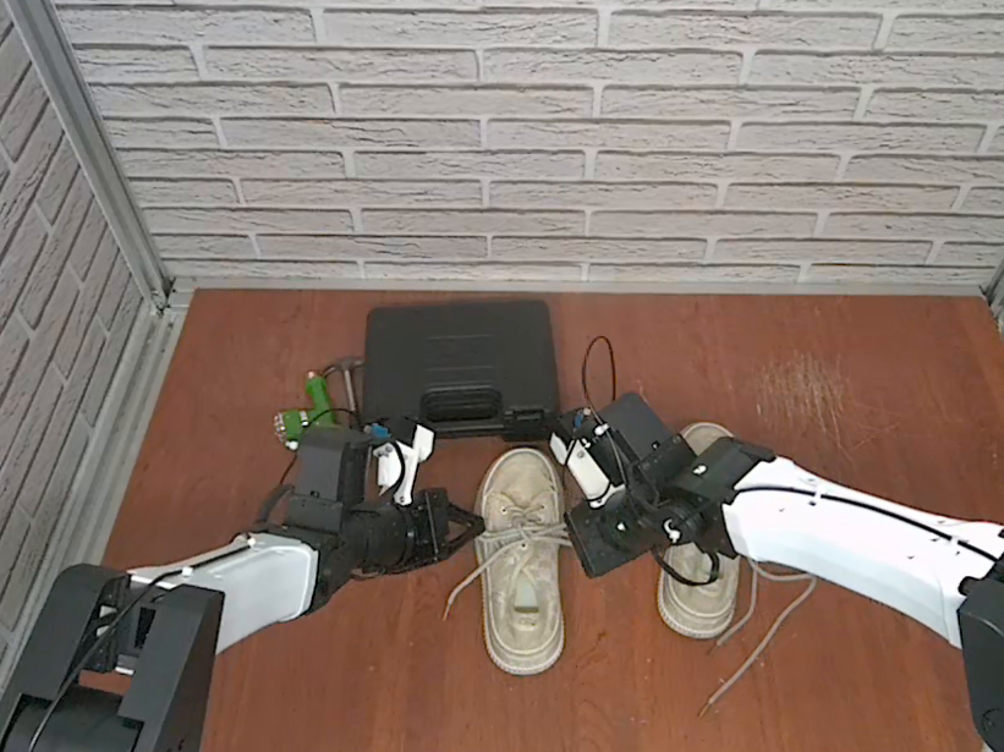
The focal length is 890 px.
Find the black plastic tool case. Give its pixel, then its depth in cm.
(477, 362), 110.1 cm
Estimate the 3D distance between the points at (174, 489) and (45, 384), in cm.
18.3
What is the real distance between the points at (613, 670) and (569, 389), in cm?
36.3
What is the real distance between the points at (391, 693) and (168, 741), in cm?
43.2
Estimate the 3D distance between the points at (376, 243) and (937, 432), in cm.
76.7
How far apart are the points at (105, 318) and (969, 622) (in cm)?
105.4
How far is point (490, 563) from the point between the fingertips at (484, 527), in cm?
3.8
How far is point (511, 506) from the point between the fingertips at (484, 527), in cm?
5.2
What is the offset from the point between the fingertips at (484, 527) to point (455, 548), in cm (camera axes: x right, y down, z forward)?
-2.5, 1.0, -5.8
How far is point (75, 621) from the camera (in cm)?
48.3
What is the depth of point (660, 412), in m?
1.102
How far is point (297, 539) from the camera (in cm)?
68.2
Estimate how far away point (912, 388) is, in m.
1.134
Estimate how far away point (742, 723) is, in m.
0.863
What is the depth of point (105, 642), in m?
0.517
